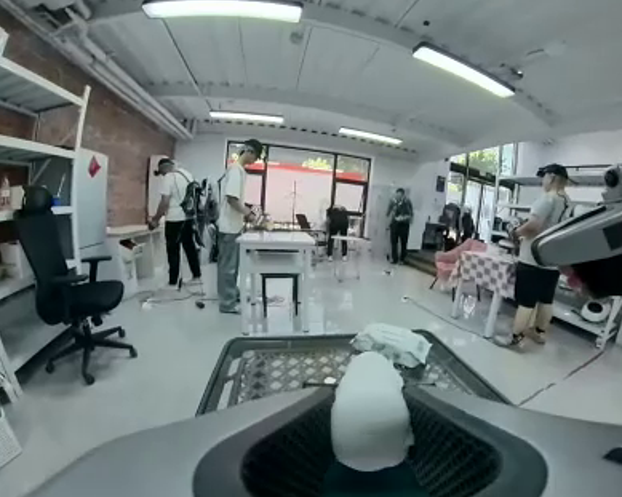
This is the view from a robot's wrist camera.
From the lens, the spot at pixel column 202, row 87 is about 333 centimetres away.
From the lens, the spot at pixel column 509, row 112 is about 252 centimetres away.
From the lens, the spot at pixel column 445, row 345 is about 59 centimetres away.
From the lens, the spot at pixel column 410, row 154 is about 505 centimetres away.
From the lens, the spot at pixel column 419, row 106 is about 321 centimetres away.
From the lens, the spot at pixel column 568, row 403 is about 77 centimetres away.
